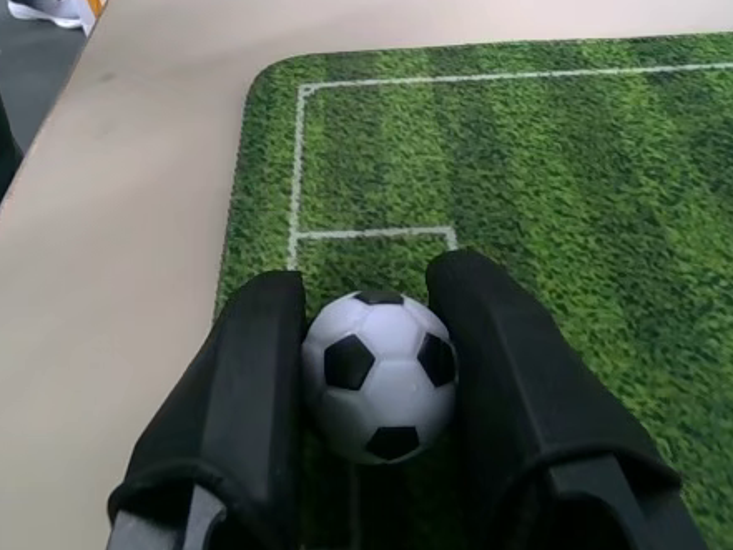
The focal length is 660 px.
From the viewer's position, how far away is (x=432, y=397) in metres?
0.08

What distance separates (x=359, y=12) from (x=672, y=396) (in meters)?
0.13

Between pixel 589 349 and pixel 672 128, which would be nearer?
pixel 589 349

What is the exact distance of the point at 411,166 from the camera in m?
0.14

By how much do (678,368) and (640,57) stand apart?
0.278 ft

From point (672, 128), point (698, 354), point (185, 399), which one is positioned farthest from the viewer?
point (672, 128)

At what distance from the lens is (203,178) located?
14.1cm

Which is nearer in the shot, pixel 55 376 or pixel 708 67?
pixel 55 376

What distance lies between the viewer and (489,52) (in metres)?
0.16

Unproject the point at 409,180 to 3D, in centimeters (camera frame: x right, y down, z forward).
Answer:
(0.9, -1.9, 13.3)

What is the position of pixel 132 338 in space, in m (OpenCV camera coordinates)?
(-0.043, 0.011, 0.118)

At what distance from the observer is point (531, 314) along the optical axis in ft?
0.25

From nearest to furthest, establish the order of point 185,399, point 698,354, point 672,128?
point 185,399 < point 698,354 < point 672,128

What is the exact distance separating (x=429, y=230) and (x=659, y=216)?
0.04 meters

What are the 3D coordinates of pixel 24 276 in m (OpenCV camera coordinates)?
(-0.069, 0.000, 0.129)

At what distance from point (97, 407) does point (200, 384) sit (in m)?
0.05

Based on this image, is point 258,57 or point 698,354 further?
point 258,57

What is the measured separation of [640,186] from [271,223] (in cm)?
7.3

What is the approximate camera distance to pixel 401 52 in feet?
0.52

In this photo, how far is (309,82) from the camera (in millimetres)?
154

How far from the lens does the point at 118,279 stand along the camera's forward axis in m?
0.13

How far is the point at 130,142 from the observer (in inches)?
5.99

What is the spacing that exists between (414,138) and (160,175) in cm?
5.7
